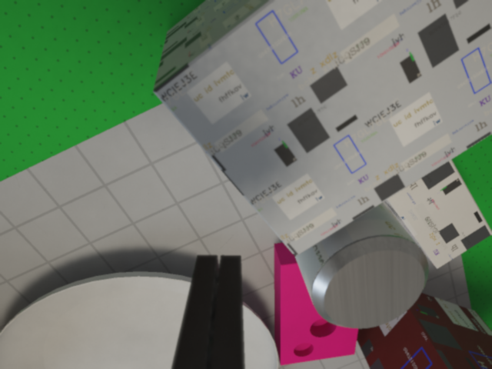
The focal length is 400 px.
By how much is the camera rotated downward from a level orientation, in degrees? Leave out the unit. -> 60
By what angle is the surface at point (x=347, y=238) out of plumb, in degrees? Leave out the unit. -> 0
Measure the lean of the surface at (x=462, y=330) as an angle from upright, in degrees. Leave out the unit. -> 0
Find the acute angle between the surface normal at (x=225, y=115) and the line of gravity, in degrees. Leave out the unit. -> 0
